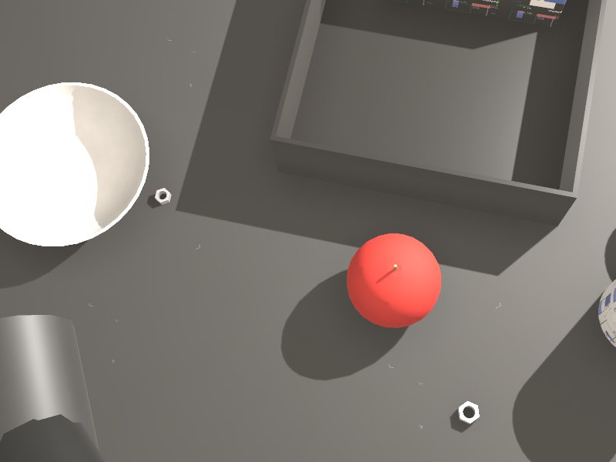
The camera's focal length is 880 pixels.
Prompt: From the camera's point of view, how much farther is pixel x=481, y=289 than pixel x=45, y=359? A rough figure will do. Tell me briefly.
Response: My estimate is 35 centimeters.

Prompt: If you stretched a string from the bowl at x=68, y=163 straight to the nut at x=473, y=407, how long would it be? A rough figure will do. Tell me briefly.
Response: approx 43 centimeters

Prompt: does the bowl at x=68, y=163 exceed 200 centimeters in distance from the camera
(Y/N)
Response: N

